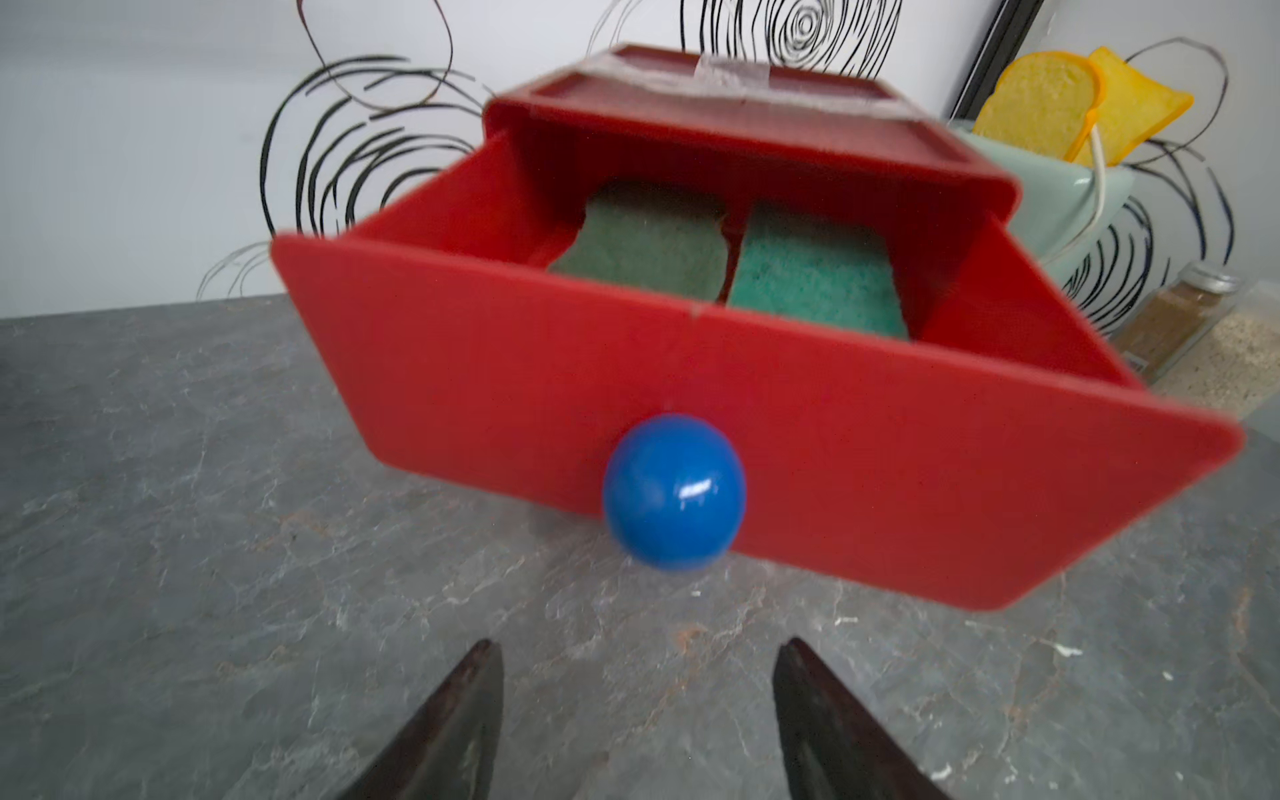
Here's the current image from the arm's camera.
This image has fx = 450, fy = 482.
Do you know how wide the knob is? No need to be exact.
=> 1 inch
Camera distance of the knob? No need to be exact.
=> 3 inches
